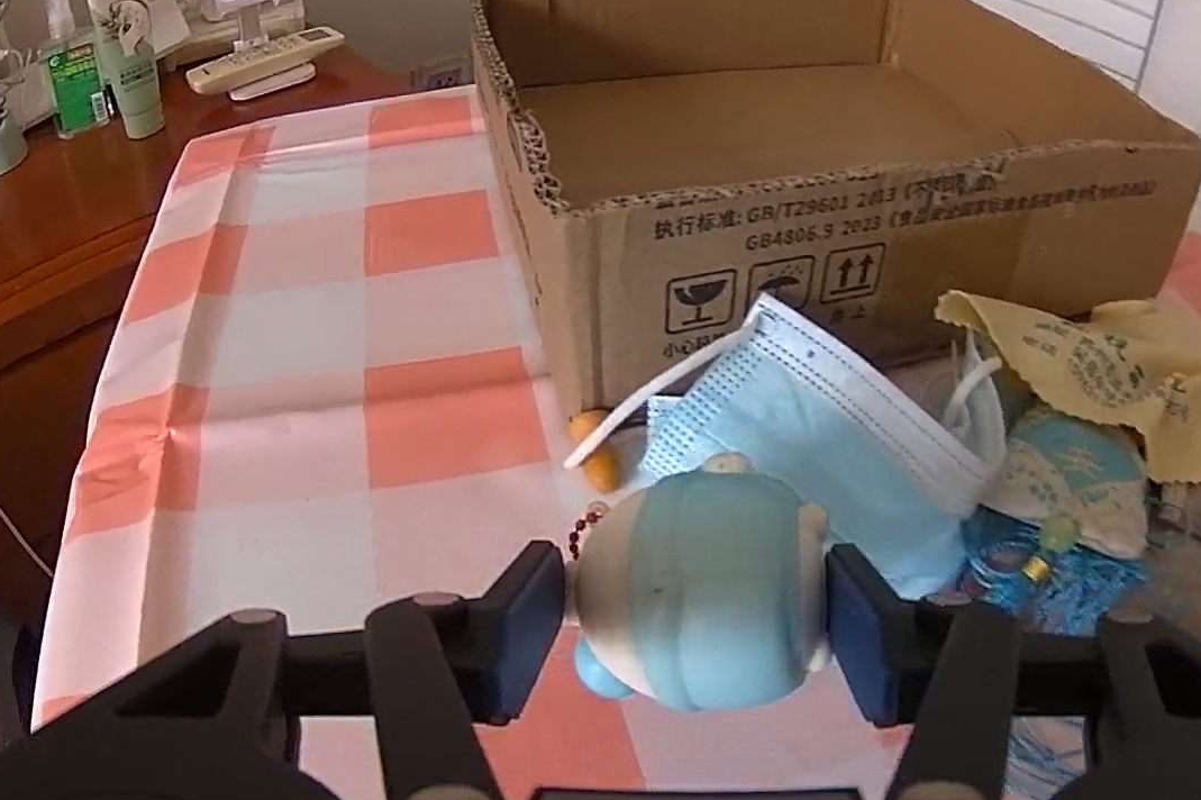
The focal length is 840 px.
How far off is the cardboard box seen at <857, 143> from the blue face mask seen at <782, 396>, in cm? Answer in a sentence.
The blue face mask seen at <782, 396> and the cardboard box seen at <857, 143> are 20.7 cm apart.
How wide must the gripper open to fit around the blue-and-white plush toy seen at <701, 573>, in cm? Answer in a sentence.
The physical width of the blue-and-white plush toy seen at <701, 573> comes out to 4.0 cm.
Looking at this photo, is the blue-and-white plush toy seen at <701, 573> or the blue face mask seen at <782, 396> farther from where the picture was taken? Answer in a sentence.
Checking the blue-and-white plush toy seen at <701, 573> against the blue face mask seen at <782, 396>, the farther from the camera turns out to be the blue face mask.
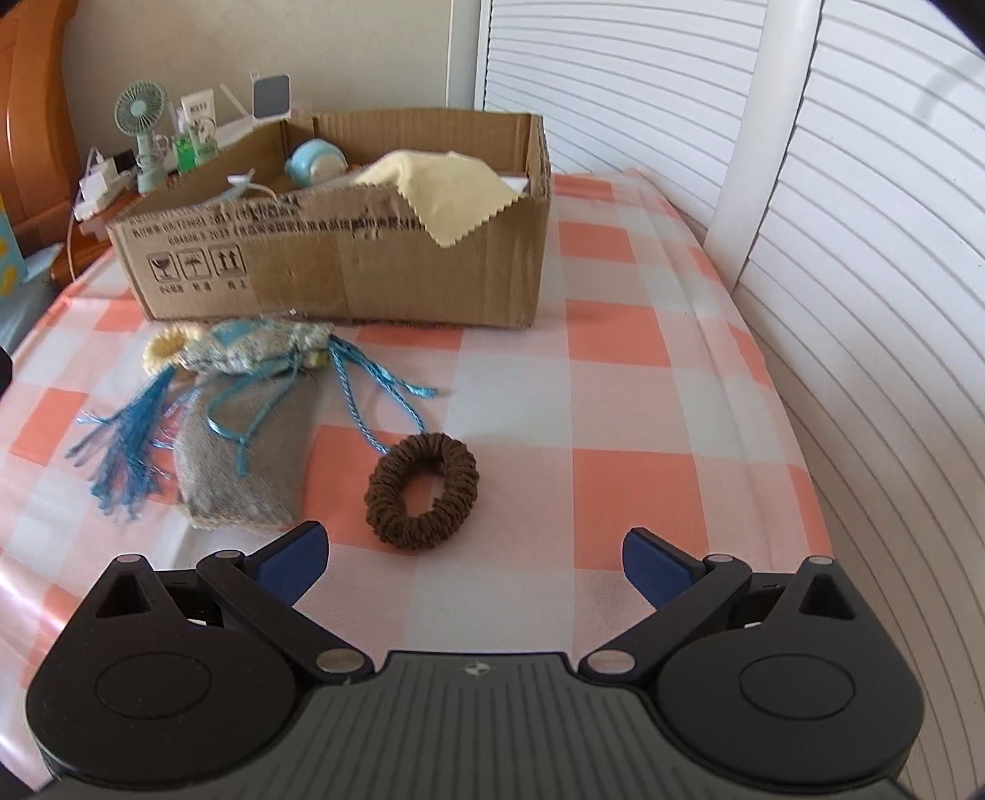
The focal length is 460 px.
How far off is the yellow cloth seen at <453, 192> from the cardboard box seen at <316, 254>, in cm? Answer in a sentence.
The cardboard box seen at <316, 254> and the yellow cloth seen at <453, 192> are 7.7 cm apart.
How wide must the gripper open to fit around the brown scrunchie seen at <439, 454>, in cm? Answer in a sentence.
The physical width of the brown scrunchie seen at <439, 454> comes out to 3.9 cm.
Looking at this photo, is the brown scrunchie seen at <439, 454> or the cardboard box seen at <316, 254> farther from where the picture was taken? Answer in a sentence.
Checking the brown scrunchie seen at <439, 454> against the cardboard box seen at <316, 254>, the farther from the camera turns out to be the cardboard box.
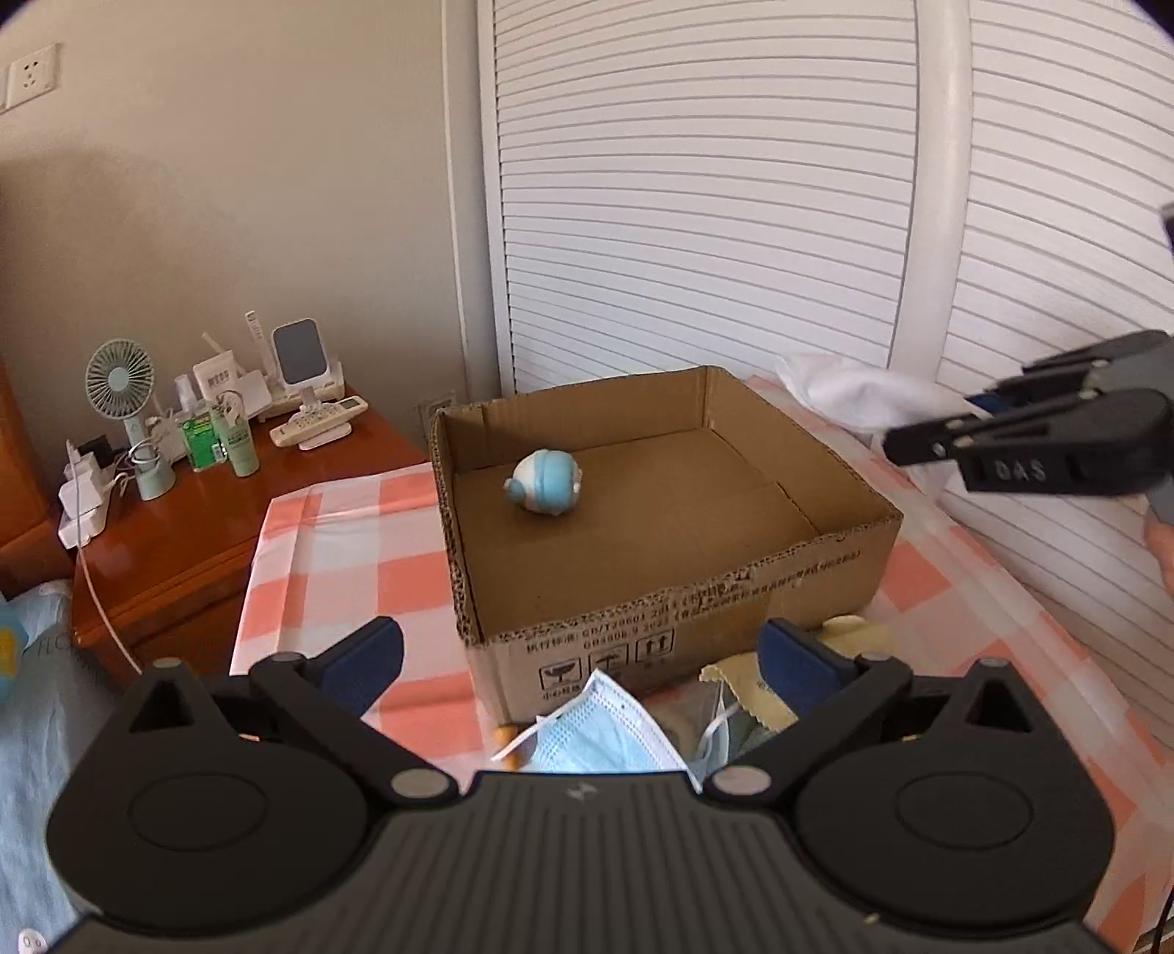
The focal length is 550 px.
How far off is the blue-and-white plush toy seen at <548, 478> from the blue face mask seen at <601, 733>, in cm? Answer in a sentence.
The blue face mask seen at <601, 733> and the blue-and-white plush toy seen at <548, 478> are 18.4 cm apart.
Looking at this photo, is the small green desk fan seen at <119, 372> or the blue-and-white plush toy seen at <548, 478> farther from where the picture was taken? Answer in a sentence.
Checking the small green desk fan seen at <119, 372> against the blue-and-white plush toy seen at <548, 478>, the farther from the camera turns out to be the small green desk fan.
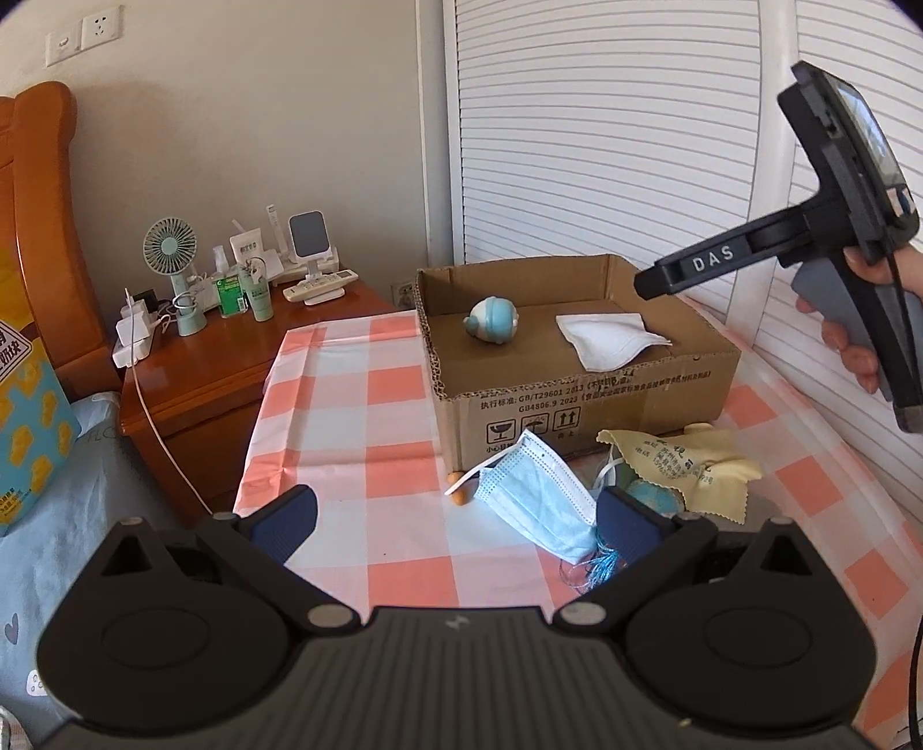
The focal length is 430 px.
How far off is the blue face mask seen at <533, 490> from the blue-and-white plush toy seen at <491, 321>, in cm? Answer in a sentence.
The blue-and-white plush toy seen at <491, 321> and the blue face mask seen at <533, 490> are 19.3 cm apart.
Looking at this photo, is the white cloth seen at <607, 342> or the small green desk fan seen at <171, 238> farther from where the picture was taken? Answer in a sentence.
Checking the white cloth seen at <607, 342> against the small green desk fan seen at <171, 238>, the farther from the camera turns out to be the small green desk fan.
